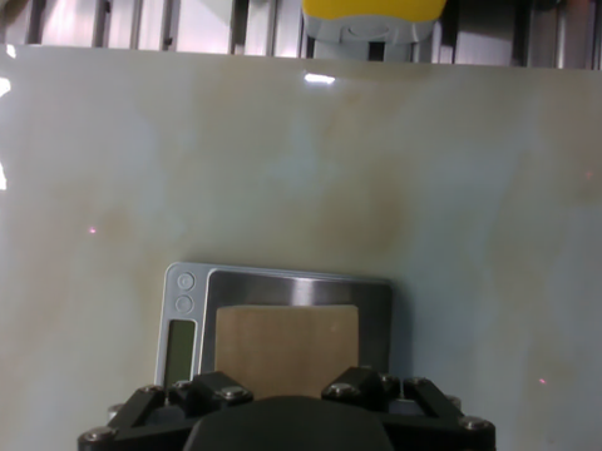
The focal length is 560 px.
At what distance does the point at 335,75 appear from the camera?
0.325 m

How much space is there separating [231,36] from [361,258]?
0.490ft

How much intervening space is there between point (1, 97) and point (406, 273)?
0.256m

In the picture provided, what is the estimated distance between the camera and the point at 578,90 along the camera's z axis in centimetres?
31.8

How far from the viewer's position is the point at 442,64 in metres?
0.322

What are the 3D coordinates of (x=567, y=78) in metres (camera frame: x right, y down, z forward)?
(0.149, -0.082, 0.319)

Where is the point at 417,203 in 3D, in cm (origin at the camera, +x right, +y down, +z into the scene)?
(6.5, -1.2, 31.9)

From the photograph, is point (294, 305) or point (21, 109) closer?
point (294, 305)

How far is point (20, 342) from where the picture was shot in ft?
1.065

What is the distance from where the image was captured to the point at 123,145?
327 mm

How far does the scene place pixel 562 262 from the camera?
12.35 inches

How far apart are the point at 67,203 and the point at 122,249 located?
0.042m

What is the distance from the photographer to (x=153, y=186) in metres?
0.326

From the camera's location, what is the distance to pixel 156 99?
328 mm

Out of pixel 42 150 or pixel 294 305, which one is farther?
pixel 42 150

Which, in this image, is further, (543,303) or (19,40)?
(19,40)

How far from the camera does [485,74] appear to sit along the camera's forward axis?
32.1 centimetres

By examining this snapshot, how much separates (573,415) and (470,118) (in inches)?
6.74

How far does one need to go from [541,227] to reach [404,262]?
0.254 ft

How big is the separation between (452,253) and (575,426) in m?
0.113

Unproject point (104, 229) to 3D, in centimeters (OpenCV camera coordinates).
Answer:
(-11.3, 0.3, 32.6)
